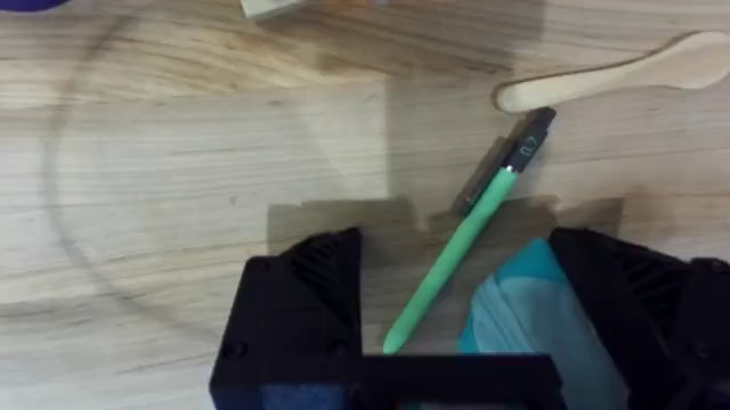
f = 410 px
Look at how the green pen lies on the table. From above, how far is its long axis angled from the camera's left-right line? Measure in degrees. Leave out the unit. 59
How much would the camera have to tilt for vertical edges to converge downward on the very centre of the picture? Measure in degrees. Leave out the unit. 15
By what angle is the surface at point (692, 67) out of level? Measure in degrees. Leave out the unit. 2
